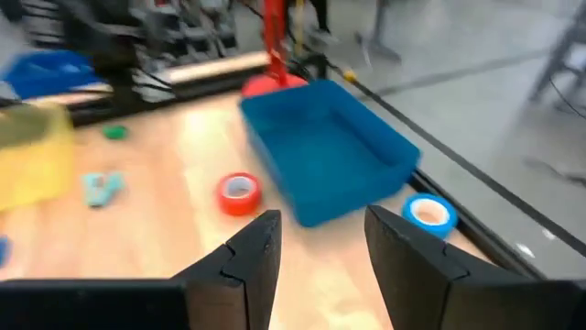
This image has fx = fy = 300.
Q: After the wrist spins the camera half a turn around its viewing axis, where would the blue roll near (428, 213) be relative to the red roll near (239, 193): left or right?
A: left
Q: Which side edge of the image is the red roll near (239, 193) not nearer to than the blue roll near (428, 213), left or right?
A: right
